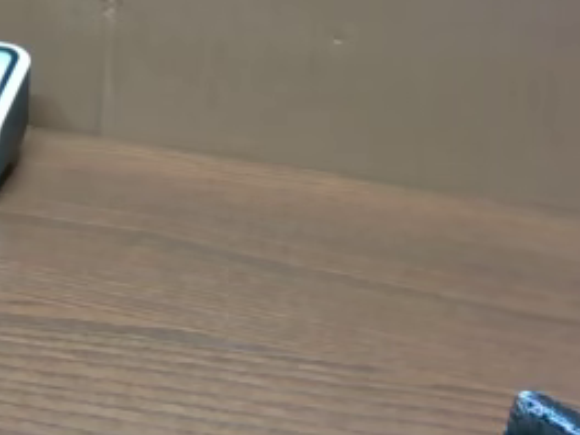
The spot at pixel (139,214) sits 519 millimetres from the camera.
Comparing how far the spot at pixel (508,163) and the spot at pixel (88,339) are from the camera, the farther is the spot at pixel (508,163).
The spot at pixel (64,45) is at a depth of 600 millimetres.
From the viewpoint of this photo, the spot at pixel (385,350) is 435 millimetres away.
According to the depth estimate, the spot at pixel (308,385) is 393 millimetres from the camera.
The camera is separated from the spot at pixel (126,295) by 429 millimetres.
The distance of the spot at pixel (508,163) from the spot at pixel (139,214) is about 313 millimetres.
